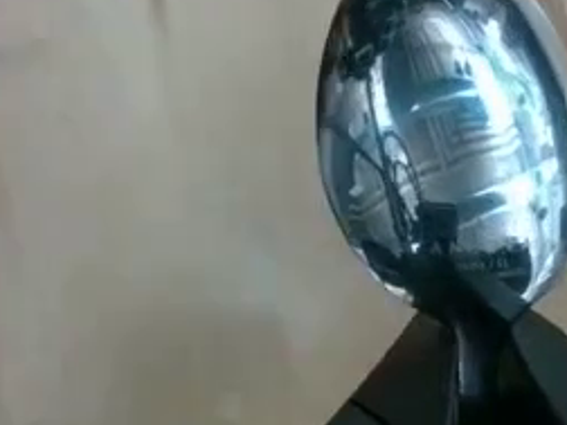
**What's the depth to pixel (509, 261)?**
Approx. 3.9 in

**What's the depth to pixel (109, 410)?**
Approx. 6.2 in

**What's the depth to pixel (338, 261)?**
Approx. 6.0 in

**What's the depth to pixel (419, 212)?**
Approx. 3.9 in

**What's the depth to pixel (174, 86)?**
Approx. 6.2 in

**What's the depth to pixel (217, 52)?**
Approx. 6.2 in

